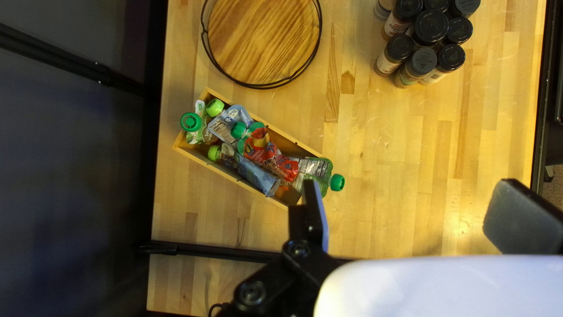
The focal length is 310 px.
How far back from the lens is the spot at pixel [325, 37]?
About 63.9 centimeters.

Judging by depth only, is the spot at pixel [97, 115] nearer to the viewer than the spot at pixel [432, 301]? True or false?
False.

Quick one: depth of the spot at pixel [450, 212]?
I'd say 62.1 centimeters.

Distance from camera to the spot at pixel [69, 303]: does it exceed 100 centimeters? True or false?
False.

